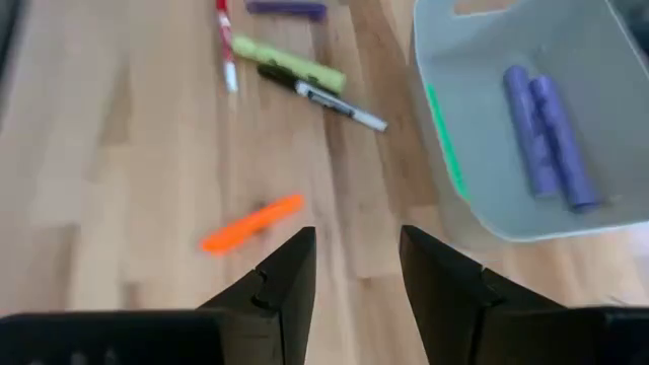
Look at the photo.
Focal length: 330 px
Question: In the image from the wrist camera, what shift lines the gripper up on the red marker located at column 230, row 74? Round it. Tell me briefly.
Answer: It needs 11cm to the left and 4cm up.

Question: Operator check: the orange marker located at column 228, row 237 left or right of TCP? Tell me briefly.
Answer: Left, as far as I can tell.

Question: Relative to the hand, does the purple marker located at column 532, row 142 fall on the left or right? Tell me briefly.
Answer: The answer is right.

Question: How much more must the gripper move forward for its fingers to be level with the red marker located at column 230, row 74? Round it. Tell me briefly.
Answer: Looks like 24cm.

Question: Determine if the end effector, advanced 7cm along its pointing direction, would still be short of the purple marker located at column 532, row 142.
Answer: Yes.

Question: if the hand moves 6cm straight ahead, does it still fall short of the orange marker located at column 228, row 237
Answer: Yes.

